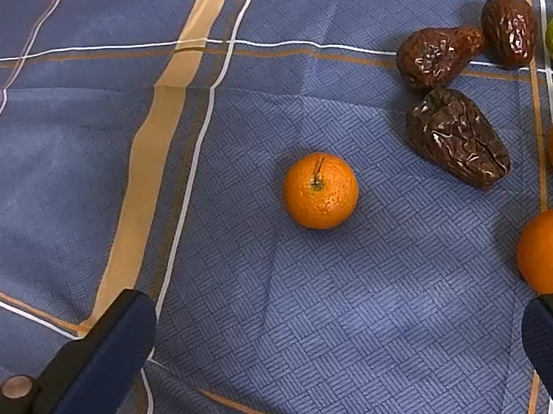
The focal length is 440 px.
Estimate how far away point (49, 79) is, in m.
0.305
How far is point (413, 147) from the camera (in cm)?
22.2
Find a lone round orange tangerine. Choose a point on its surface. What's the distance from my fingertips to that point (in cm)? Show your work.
Where the fingertips would meet: at (333, 277), depth ~ 13.1 cm
Lone round orange tangerine: at (319, 190), depth ~ 19.6 cm
Forward = object depth - fingertip depth = 19.6 - 13.1 = 6.5 cm
Right of the fingertips ~ -0.6 cm
Down from the fingertips ~ -2.2 cm
Straight-line distance = sqrt(forward**2 + right**2 + down**2) = sqrt(6.5**2 + (-0.6)**2 + (-2.2)**2) = 6.9 cm
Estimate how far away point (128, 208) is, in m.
0.239
